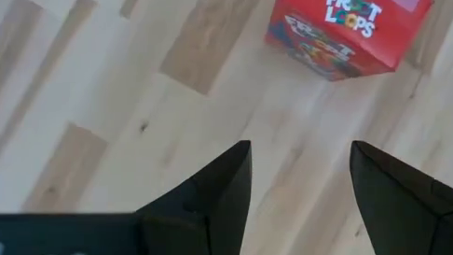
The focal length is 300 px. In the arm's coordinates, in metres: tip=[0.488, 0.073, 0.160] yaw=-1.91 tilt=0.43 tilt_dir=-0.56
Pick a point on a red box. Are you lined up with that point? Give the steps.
Red box: at (350, 12)
Going straight down, the gripper lands at: (266, 136)
Gap right in the picture ≈ 0.032 m
Gap up in the picture ≈ 0.068 m
Picture right, in the arm's axes = (cos(yaw), sin(yaw)) = (cos(-1.91), sin(-1.91)) = (-0.333, -0.943)
Picture up, in the arm's axes = (-sin(yaw), cos(yaw)) = (0.943, -0.333)
Move = gap right · picture right + gap up · picture up = 0.032 · (-0.333, -0.943) + 0.068 · (0.943, -0.333) = (0.053, -0.053) m
New position = tip + move = (0.488, 0.073) + (0.053, -0.053) = (0.541, 0.020) m
Distance to move = √(0.053² + (-0.053)²) = 0.075 m
Lined up (within 0.02 m)? 0.075 ≥ 0.02, so no
